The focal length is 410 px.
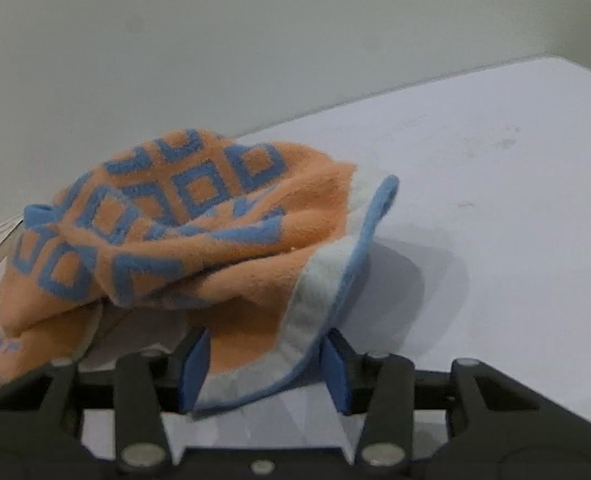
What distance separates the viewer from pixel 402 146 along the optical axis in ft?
1.043

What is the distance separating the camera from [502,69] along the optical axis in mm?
403

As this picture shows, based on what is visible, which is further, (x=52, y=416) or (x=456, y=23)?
(x=456, y=23)

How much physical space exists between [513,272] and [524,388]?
0.094 m

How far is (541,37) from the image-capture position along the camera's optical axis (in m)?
0.384

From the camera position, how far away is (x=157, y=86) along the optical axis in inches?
18.01

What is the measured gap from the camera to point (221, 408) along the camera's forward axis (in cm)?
14.4

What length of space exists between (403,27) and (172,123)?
30.4cm

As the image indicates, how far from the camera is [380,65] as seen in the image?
42.9 centimetres

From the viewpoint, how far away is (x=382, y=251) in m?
0.206

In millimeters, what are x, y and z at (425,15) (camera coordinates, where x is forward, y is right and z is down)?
(393, 151, -253)

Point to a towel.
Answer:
(201,235)

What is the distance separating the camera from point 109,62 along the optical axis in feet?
1.448

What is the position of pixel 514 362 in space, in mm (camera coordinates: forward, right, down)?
(118, 74, 40)

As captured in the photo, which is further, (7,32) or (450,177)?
(7,32)

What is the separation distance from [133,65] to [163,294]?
39.2 cm

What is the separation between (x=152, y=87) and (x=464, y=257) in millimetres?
426

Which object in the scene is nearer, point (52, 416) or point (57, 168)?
point (52, 416)
